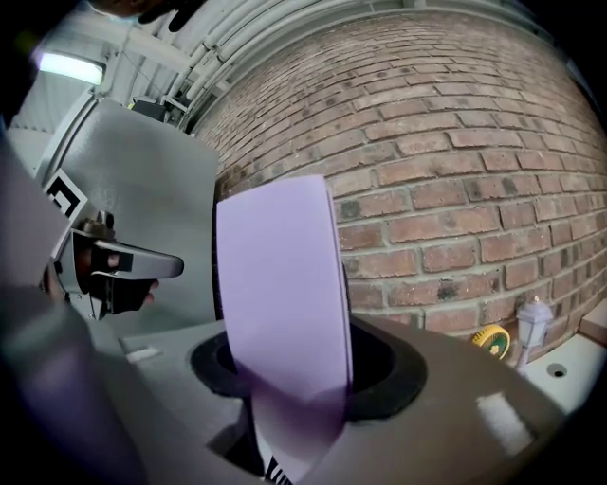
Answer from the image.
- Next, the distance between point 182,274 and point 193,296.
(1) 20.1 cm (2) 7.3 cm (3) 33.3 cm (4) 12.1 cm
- (2)
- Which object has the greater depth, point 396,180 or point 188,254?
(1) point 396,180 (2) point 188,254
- (2)
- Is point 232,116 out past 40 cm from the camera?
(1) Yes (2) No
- (1)
